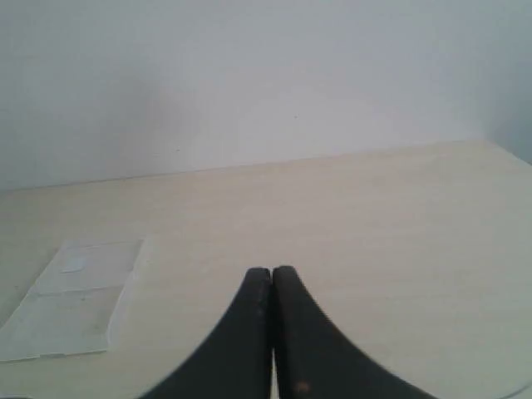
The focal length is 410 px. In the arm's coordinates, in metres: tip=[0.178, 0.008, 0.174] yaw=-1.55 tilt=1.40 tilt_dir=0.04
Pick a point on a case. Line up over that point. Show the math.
Case: pixel (75, 299)
Spot straight below the gripper: below the image
Error right in the image ≈ -0.221 m
Error up in the image ≈ 0.242 m
Image right, in the arm's axes = (cos(yaw), sin(yaw)) = (cos(-1.55), sin(-1.55)) = (0.021, -1.000)
Image up, in the arm's axes = (-sin(yaw), cos(yaw)) = (1.000, 0.021)
Move = error right × image right + error up × image up = -0.221 × (0.021, -1.000) + 0.242 × (1.000, 0.021) = (0.237, 0.226) m
New position = tip + move = (0.178, 0.008) + (0.237, 0.226) = (0.415, 0.234) m
Distance to move = √(0.237² + 0.226²) = 0.327 m
Lined up to begin with (within 0.02 m)? 0.327 ≥ 0.02, so no
